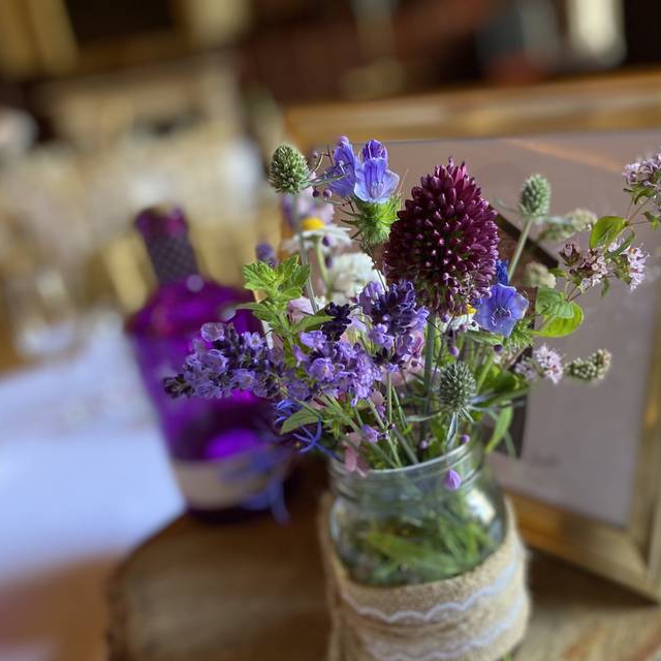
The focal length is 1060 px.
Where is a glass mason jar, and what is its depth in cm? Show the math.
Location: (417, 518)
Edges: (331, 535), (502, 502)
Size in the image = sqrt((502 - 331)^2 + (535 - 502)^2) = 174 px
Actual size ≈ 7.9 cm
Depth = focal length * actual size / size in the image = 1060 * 7.9 / 174 = 48.1 cm
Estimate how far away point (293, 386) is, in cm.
40.4
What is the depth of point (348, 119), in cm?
62.4
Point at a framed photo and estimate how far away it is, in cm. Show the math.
Location: (651, 332)
Edges: (552, 84), (655, 596)
Size in the image = sqrt((655 - 552)^2 + (596 - 84)^2) = 522 px
Actual size ≈ 25.6 cm
Depth = focal length * actual size / size in the image = 1060 * 25.6 / 522 = 52.0 cm
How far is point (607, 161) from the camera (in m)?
0.502
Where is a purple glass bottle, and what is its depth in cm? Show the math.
Location: (200, 427)
Edges: (151, 210), (238, 513)
Size in the image = sqrt((238 - 151)^2 + (513 - 210)^2) = 315 px
Actual size ≈ 18.9 cm
Depth = focal length * actual size / size in the image = 1060 * 18.9 / 315 = 63.6 cm
